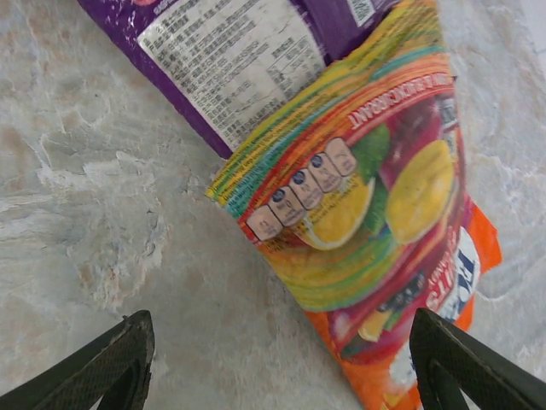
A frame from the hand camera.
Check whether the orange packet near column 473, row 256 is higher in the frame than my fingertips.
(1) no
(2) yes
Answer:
(2) yes
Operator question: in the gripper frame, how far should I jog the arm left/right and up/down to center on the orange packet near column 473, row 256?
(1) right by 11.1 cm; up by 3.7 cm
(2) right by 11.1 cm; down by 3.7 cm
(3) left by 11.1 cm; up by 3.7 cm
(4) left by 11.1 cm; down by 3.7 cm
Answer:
(2) right by 11.1 cm; down by 3.7 cm
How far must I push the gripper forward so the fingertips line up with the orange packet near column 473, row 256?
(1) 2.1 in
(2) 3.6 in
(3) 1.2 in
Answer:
(2) 3.6 in
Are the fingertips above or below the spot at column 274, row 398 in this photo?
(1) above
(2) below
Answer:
(1) above
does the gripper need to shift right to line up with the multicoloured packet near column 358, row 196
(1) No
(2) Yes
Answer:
(2) Yes
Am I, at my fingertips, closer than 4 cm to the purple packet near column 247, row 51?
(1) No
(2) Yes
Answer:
(1) No
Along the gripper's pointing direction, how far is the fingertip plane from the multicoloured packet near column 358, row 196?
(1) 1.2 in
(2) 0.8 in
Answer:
(1) 1.2 in
